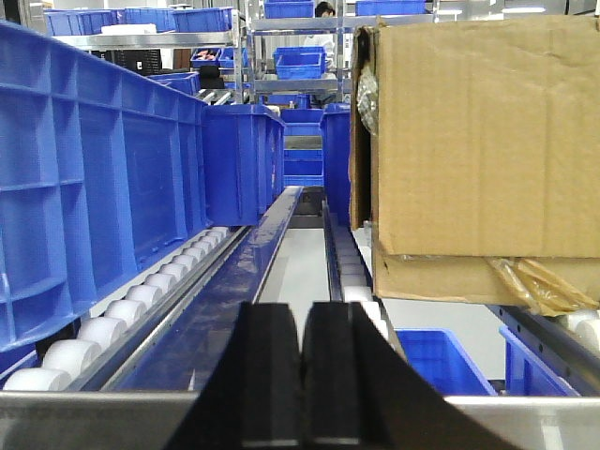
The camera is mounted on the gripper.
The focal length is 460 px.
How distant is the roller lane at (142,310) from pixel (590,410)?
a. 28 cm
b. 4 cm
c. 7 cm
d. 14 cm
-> a. 28 cm
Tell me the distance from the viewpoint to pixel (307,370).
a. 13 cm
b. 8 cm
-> b. 8 cm
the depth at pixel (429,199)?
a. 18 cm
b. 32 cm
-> b. 32 cm
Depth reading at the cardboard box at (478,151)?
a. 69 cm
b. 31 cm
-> b. 31 cm
